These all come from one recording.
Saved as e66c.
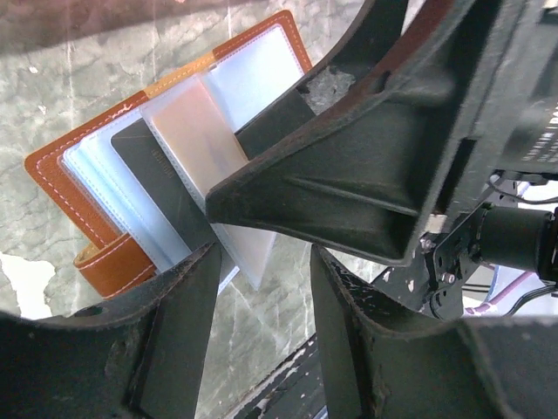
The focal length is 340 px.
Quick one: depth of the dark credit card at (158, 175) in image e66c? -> It's roughly 137 mm from the lens.
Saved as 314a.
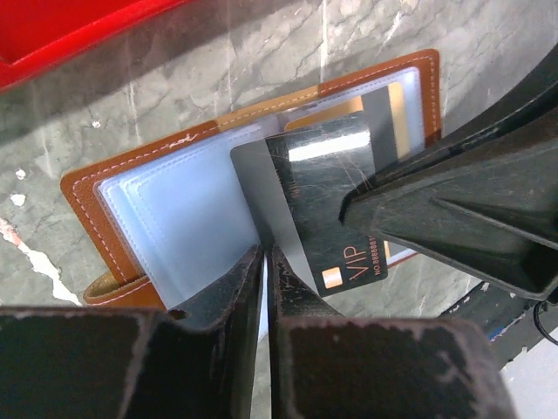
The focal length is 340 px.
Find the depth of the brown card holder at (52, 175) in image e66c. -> About 127 mm from the camera.
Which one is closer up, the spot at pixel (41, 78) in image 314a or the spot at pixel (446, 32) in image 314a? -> The spot at pixel (41, 78) in image 314a.
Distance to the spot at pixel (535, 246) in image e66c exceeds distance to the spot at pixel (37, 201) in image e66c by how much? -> 171 mm behind.
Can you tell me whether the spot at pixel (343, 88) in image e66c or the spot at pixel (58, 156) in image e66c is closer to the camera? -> The spot at pixel (58, 156) in image e66c is closer.
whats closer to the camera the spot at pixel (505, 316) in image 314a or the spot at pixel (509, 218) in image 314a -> Closer: the spot at pixel (509, 218) in image 314a
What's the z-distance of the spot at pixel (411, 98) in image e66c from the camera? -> 98 mm or so.
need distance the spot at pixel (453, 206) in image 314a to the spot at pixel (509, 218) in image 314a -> approx 20 mm
